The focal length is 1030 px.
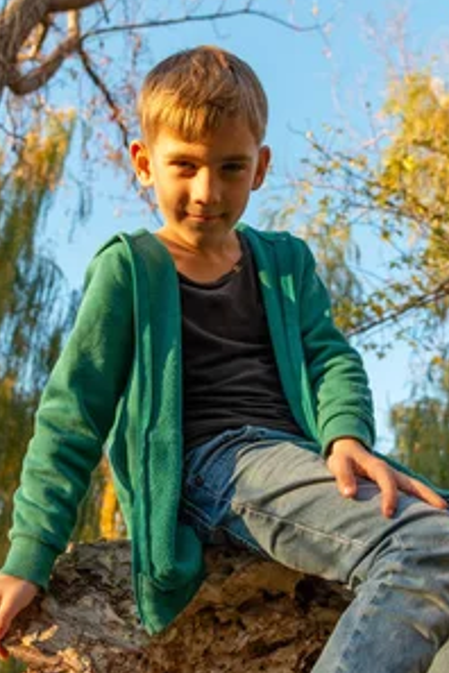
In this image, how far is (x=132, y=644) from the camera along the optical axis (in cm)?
178

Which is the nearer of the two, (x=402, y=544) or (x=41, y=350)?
(x=402, y=544)

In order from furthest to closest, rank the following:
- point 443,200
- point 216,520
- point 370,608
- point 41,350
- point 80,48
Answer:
point 41,350 > point 80,48 > point 443,200 > point 216,520 > point 370,608

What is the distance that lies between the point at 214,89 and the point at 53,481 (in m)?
0.74

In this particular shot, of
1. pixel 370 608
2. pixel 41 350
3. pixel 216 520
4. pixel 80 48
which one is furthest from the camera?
pixel 41 350

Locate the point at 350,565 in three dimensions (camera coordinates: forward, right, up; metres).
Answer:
(1.60, 0.20, -0.36)

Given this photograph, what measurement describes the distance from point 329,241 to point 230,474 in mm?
7438

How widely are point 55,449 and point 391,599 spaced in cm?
66

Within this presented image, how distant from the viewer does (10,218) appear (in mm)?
8766

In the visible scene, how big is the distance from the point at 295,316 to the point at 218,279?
17 cm

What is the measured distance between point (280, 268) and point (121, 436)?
0.48 meters

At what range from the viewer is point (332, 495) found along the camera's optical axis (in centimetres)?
163

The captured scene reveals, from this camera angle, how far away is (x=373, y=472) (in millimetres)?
1628

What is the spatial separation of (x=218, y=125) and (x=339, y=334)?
49 cm

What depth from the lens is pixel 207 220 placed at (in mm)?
1960

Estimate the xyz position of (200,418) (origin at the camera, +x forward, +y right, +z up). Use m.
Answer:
(1.90, -0.04, -0.15)

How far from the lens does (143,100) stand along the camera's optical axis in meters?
1.92

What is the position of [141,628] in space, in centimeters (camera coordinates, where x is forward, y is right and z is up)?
(182, -15, -53)

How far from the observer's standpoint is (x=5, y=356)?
852 cm

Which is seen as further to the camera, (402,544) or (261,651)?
(261,651)

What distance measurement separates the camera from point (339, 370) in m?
1.91

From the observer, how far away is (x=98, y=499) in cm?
791

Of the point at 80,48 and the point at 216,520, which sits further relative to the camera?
the point at 80,48
